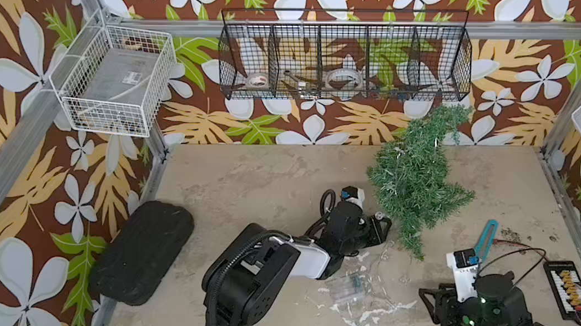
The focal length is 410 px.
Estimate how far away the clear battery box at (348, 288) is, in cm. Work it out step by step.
Actual size ≈ 9.4 cm
Edge pixels: (329, 294), (368, 283)
Size in pixels = sqrt((368 - 329)^2 + (294 - 283)^2) = 41 px
Depth = focal length * actual size / size in pixels = 410 * 9.4 / 41 = 94.0 cm
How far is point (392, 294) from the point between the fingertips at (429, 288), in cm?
12.6
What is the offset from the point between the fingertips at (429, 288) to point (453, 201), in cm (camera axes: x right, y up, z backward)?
6.6, 17.9, -5.6
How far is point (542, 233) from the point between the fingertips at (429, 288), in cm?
41.3
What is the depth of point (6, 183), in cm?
63.6
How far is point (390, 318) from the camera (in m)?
0.90
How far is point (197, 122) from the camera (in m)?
1.21
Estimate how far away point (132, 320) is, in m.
0.90
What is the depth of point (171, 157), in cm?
121.6
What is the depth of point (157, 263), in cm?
92.9
